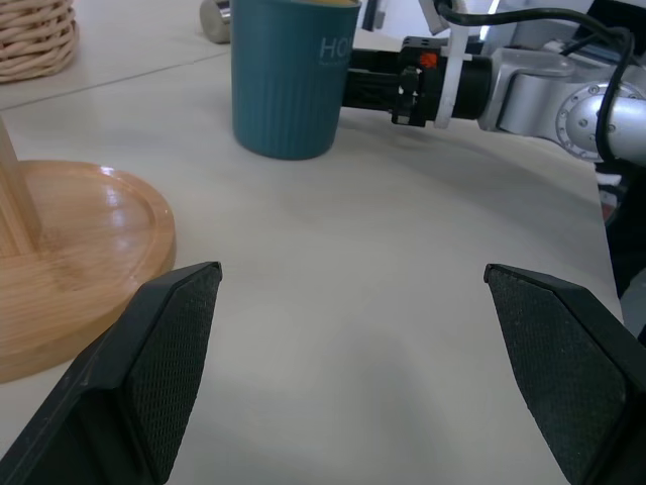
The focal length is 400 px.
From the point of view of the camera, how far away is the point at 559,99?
0.27 m

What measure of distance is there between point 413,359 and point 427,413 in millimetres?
23

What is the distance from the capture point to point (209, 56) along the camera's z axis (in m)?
0.42

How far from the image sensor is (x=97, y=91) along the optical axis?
0.32 metres

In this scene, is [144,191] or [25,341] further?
[144,191]

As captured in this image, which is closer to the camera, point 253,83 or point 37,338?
point 37,338

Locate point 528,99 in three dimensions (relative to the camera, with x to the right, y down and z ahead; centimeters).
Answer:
(14.5, -10.2, 27.9)

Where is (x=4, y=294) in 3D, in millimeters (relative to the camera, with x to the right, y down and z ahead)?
(-118, 19, 146)

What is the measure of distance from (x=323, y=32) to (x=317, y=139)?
6.8 centimetres

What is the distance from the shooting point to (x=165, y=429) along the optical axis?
0.07 meters

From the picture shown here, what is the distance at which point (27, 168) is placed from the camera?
0.20 metres

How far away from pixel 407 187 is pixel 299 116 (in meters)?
0.09

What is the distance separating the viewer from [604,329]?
6.7cm

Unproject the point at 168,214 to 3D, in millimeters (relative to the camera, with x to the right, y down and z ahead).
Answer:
(-75, -14, 192)

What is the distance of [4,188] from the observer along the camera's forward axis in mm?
141

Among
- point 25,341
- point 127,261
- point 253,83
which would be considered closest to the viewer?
point 25,341

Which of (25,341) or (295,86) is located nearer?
(25,341)

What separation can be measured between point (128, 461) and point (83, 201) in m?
0.17

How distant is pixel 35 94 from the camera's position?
0.29m

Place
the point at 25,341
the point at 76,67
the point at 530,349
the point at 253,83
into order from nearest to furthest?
the point at 530,349
the point at 25,341
the point at 253,83
the point at 76,67

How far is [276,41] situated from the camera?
22.6 cm

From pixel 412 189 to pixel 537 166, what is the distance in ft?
0.45

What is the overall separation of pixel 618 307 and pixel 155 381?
9.25 inches
